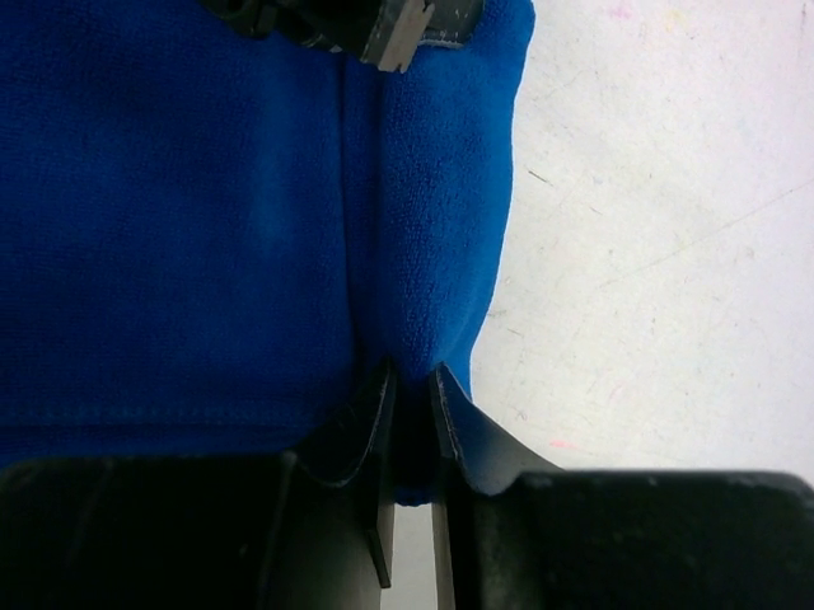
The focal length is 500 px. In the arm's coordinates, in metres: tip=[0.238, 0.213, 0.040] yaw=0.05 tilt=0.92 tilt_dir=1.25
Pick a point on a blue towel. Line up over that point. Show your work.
Blue towel: at (244, 219)
Going straight down, the gripper lands at: (377, 360)
Offset right in the image ≈ -0.045 m
Offset up in the image ≈ 0.046 m
Image right, in the arm's axes = (cos(yaw), sin(yaw)) = (cos(0.05), sin(0.05)) = (0.999, 0.050)
Image up, in the arm's axes = (-sin(yaw), cos(yaw)) = (-0.050, 0.999)
Move = offset right × image right + offset up × image up = -0.045 × (0.999, 0.050) + 0.046 × (-0.050, 0.999) = (-0.047, 0.044) m
New position = tip + move = (0.238, 0.213) + (-0.047, 0.044) = (0.191, 0.257) m
Length of the move = √((-0.047)² + 0.044²) = 0.064 m
Lined up to begin with (within 0.02 m)? 0.064 ≥ 0.02, so no
